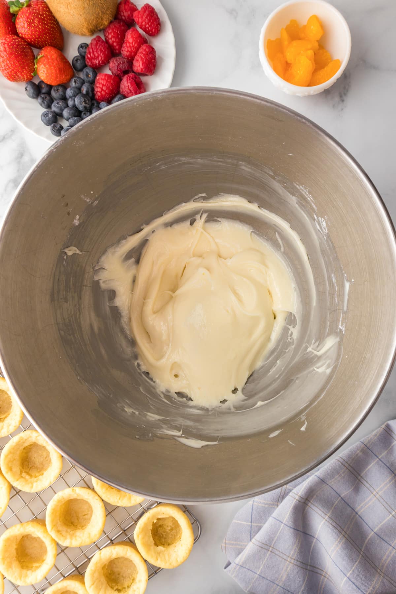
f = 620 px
Give your best guess for how wide the golden baked cookie at pixel (164,536) is. Report lengths in cm. Just the number.
4.7
What width must the gripper clear to close on the cream cheese frosting (cm)? Just the number.
11.6
How far should the jaws open to grab the strawberry at pixel (53,66) (cm)? Just the number.
3.0
Estimate, in the real 3D scene, the distance from the golden baked cookie at pixel (164,536) to the cream cheese frosting at pixel (200,303). Report lengths in cm. Just the number.
17.8
